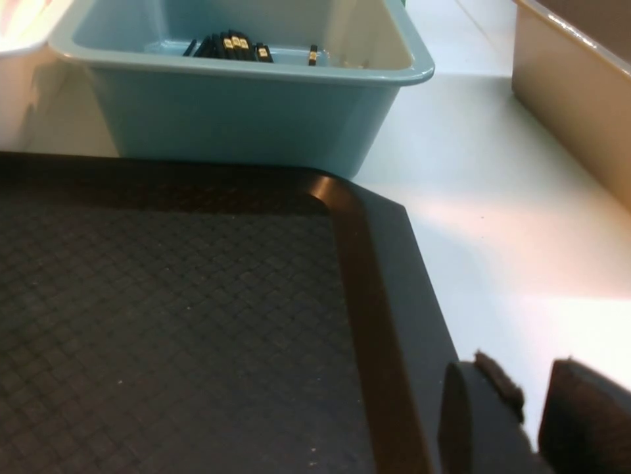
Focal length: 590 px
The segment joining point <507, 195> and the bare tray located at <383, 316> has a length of 19.5cm.
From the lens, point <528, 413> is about 28.8cm away.
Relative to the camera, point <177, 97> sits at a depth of 35.9cm.
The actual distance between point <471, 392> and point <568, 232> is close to 34.8cm.
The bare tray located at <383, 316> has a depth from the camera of 29.4cm.
